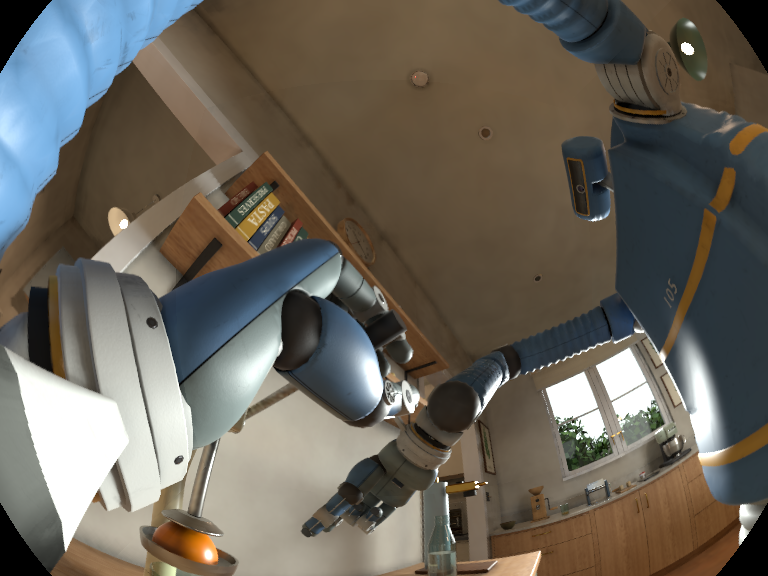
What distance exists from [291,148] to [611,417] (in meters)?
3.51

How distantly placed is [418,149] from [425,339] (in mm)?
1165

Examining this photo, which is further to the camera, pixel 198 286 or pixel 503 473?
pixel 503 473

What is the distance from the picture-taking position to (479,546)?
3.968 ft

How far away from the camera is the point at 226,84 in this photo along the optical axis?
887mm

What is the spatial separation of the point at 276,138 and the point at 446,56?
1.09 metres

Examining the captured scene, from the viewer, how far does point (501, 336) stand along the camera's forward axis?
269.7cm

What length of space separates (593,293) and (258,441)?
313.4cm

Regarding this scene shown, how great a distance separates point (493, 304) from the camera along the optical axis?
238.1cm

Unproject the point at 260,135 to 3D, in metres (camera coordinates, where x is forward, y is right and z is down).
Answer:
(1.025, -0.589, -0.727)

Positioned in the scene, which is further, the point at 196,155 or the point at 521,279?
the point at 521,279

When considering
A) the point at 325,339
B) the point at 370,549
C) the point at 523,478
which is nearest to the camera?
the point at 325,339

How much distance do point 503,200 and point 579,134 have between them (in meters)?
0.81

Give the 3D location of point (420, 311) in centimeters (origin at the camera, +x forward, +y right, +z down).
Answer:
(199.7, 27.7, 17.9)

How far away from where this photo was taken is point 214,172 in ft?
2.26

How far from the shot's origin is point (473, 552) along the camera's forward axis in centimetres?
119.1

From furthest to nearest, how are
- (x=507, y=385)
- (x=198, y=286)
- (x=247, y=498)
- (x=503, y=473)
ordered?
1. (x=507, y=385)
2. (x=503, y=473)
3. (x=247, y=498)
4. (x=198, y=286)

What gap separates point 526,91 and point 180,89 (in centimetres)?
187.2

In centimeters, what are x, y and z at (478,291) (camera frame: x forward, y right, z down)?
(227.8, 84.9, 3.1)

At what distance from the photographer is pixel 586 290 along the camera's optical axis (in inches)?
88.01

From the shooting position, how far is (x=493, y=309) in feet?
7.95

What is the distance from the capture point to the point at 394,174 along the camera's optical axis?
5.363ft

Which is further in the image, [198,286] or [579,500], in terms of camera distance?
[579,500]
